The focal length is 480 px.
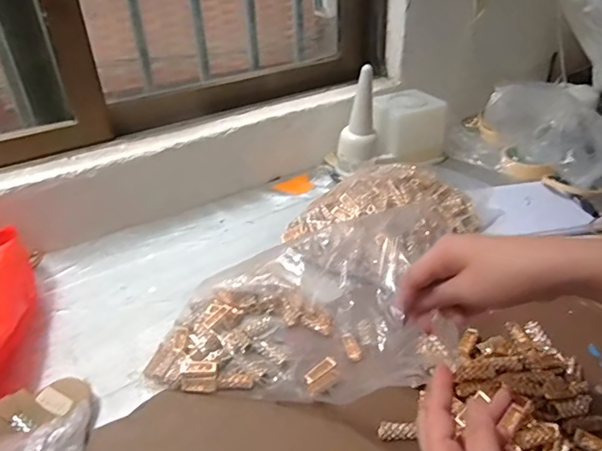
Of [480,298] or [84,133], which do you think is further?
[84,133]

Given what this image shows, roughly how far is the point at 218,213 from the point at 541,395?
524 millimetres

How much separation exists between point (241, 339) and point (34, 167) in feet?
1.317

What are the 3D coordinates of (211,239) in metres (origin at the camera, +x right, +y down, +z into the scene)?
(-0.135, 0.021, 0.730)

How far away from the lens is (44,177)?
0.678 m

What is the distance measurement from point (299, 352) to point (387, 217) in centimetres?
20.3

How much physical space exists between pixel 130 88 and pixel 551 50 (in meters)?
0.884

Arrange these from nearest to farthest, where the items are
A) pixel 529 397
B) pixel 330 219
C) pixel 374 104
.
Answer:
1. pixel 529 397
2. pixel 330 219
3. pixel 374 104

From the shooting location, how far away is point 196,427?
0.470 meters

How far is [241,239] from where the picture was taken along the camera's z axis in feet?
2.392

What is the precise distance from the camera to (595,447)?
16.93 inches

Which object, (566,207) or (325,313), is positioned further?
(566,207)

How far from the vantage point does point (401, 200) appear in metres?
0.653

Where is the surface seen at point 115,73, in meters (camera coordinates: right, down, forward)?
(-0.340, -0.279, 0.889)

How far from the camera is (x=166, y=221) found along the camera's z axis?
2.555 feet

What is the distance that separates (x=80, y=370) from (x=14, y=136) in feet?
1.183

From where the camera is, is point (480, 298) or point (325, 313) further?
point (325, 313)

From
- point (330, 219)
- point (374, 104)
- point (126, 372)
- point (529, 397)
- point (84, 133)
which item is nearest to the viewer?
point (529, 397)

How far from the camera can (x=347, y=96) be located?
2.878 feet

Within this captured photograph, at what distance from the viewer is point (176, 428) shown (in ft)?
1.541

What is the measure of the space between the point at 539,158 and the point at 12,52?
841mm

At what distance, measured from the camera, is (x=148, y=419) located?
0.476 m

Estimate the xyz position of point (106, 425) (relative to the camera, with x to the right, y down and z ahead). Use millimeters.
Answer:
(-187, 192, 465)
